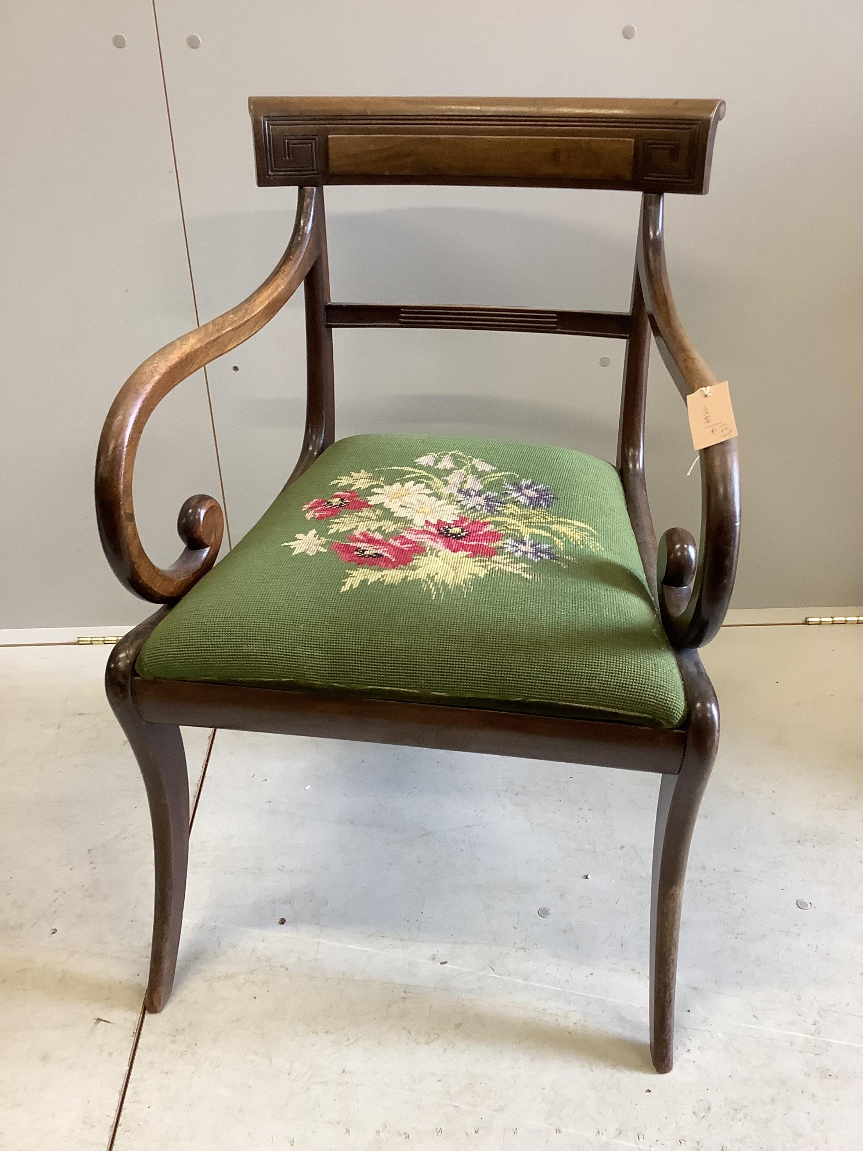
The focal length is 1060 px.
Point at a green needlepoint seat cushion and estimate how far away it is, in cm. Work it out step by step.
Position in the image: (436, 587)
Endpoints: (197, 587), (648, 592)
Apparent span = sqrt((648 - 197)^2 + (592 - 587)^2) = 451 px
Real span: about 41.2 cm
Depth = focal length * real span / apparent span = 1060 * 41.2 / 451 = 96.8 cm
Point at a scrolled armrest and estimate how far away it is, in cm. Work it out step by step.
Position in the image: (720, 470)
Endpoints: (658, 197), (710, 639)
Apparent span = sqrt((710 - 658)^2 + (639 - 197)^2) = 445 px
Real span: about 38.5 cm
Depth = focal length * real span / apparent span = 1060 * 38.5 / 445 = 91.7 cm
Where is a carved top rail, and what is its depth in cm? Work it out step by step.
Position in the image: (483, 142)
Endpoints: (256, 138), (711, 145)
Apparent span = sqrt((711 - 256)^2 + (145 - 138)^2) = 455 px
Real span: about 50.3 cm
Depth = focal length * real span / apparent span = 1060 * 50.3 / 455 = 117.2 cm
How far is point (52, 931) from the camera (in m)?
1.202
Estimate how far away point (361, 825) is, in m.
1.352
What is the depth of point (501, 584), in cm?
96.7
